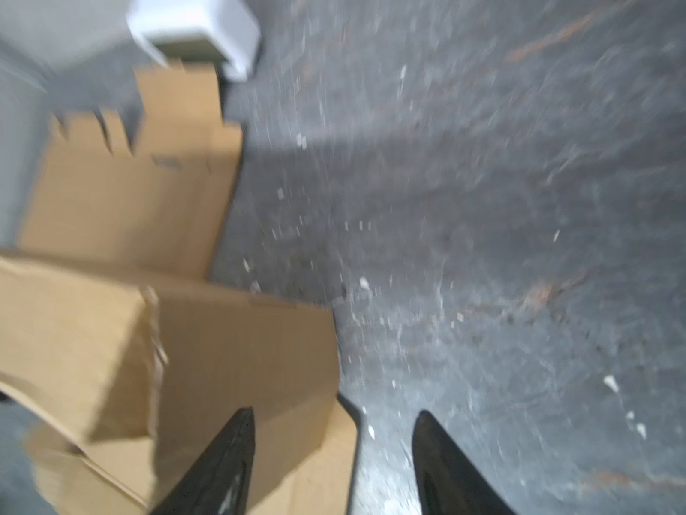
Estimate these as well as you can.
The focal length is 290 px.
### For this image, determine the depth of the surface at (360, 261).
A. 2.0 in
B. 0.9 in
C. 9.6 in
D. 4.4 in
C. 9.6 in

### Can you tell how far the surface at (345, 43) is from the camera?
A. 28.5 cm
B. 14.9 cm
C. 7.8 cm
A. 28.5 cm

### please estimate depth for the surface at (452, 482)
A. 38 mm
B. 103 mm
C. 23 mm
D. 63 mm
D. 63 mm

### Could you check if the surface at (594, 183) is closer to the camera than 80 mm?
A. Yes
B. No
B. No

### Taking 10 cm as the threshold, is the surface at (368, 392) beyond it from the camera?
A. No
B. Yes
B. Yes

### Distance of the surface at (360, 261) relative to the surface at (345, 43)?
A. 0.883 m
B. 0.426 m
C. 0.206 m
C. 0.206 m

